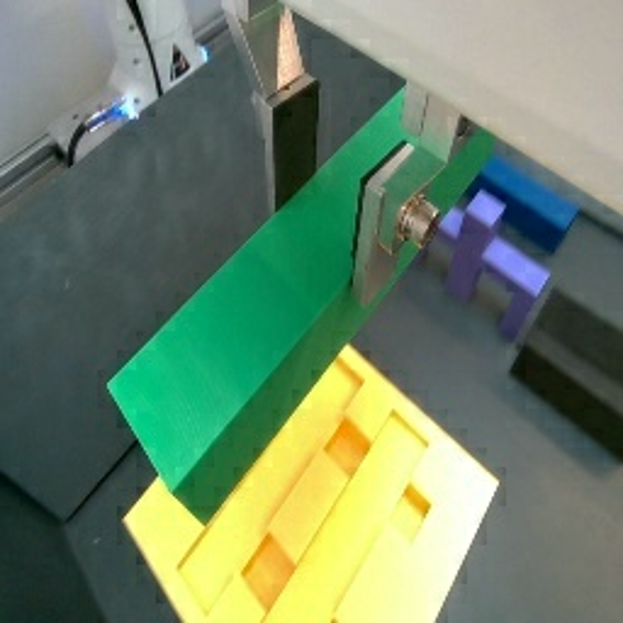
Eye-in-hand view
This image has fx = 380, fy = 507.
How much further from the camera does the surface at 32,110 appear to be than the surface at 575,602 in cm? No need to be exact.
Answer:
Around 36 cm deeper.
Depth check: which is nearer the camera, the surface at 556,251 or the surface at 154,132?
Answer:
The surface at 154,132, by the look of it.
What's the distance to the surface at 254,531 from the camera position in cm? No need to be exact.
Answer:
It's about 32 cm away.
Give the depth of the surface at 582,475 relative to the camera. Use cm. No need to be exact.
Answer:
37 cm.
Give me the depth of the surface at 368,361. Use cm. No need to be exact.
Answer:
The surface at 368,361 sits about 44 cm away.
